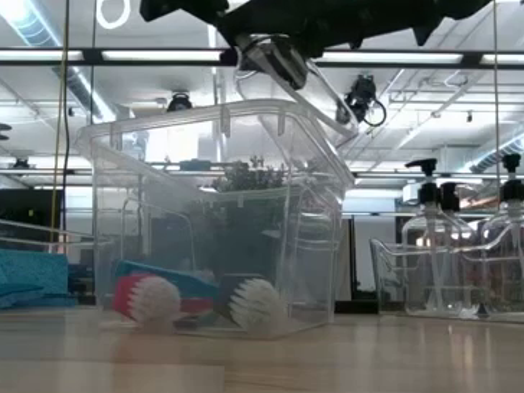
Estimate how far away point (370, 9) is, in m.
0.454
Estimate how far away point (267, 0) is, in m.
0.441
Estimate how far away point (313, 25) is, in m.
0.478
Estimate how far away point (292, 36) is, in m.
0.495
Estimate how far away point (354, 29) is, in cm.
46.5
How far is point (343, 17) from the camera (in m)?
0.455
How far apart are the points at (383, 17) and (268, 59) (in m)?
0.121
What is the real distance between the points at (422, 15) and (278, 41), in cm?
14.6
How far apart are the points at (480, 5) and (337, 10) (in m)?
0.154
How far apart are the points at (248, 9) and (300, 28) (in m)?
0.067
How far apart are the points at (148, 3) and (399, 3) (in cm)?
26.4
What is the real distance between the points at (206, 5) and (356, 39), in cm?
15.8
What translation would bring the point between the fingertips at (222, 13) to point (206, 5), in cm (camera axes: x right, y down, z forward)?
-1.6, -1.4, 1.0
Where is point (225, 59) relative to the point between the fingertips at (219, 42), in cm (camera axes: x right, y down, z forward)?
0.6, 0.8, 2.5
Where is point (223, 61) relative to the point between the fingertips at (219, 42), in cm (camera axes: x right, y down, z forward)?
0.4, 1.0, 2.5
